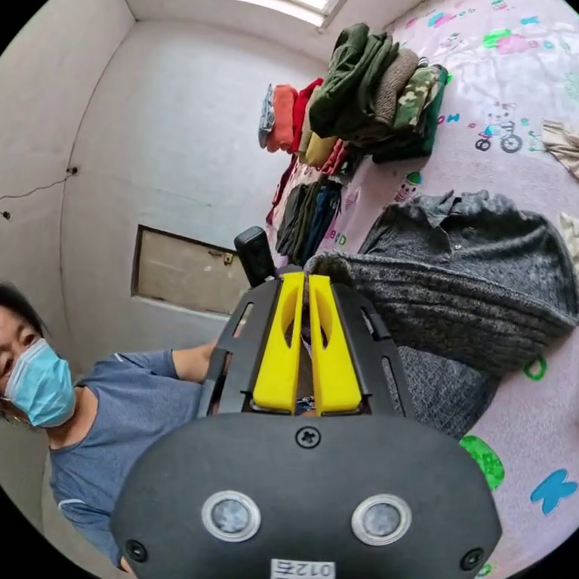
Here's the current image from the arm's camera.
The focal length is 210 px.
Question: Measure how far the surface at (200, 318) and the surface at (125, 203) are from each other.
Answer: roughly 191 centimetres

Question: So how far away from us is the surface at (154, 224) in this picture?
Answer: About 230 centimetres.

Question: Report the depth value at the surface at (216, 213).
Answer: It's about 246 centimetres away.

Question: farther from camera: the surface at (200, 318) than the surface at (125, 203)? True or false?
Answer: True.

